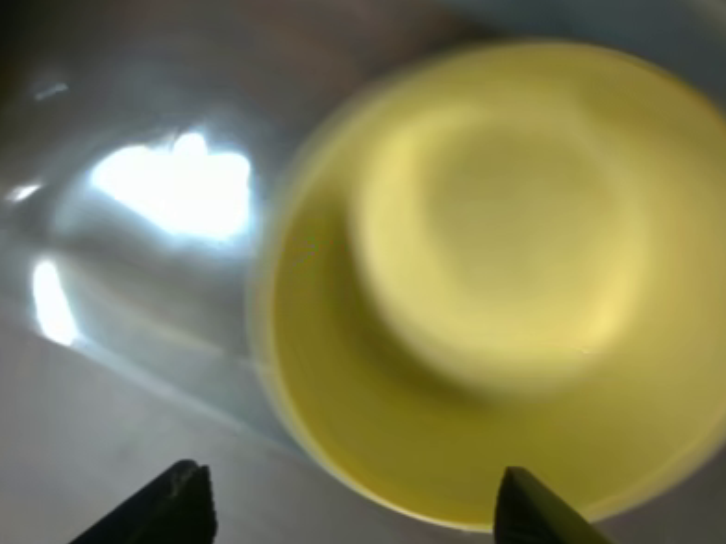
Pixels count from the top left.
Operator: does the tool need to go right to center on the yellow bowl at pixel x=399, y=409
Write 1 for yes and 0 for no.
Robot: 1
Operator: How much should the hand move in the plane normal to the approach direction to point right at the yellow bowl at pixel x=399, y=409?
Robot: right: 1.5 centimetres, down: 3.5 centimetres
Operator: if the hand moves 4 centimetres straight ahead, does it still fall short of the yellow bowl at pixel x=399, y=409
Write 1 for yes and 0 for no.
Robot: 1
